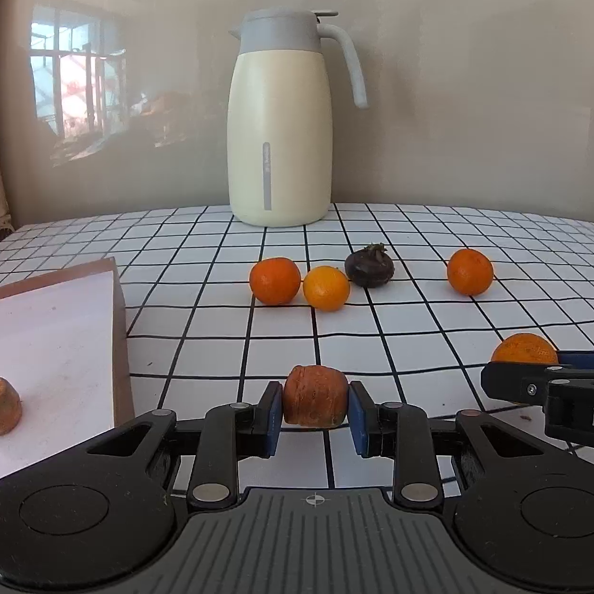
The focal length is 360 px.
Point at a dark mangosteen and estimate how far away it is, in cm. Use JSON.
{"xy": [369, 268], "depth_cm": 30.0}
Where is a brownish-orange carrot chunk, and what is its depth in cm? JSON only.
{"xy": [315, 395], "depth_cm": 14.2}
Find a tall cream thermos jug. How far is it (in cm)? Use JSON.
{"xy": [279, 118], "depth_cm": 35.9}
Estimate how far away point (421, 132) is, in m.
0.498
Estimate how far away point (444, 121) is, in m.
0.488
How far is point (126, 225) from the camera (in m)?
0.451
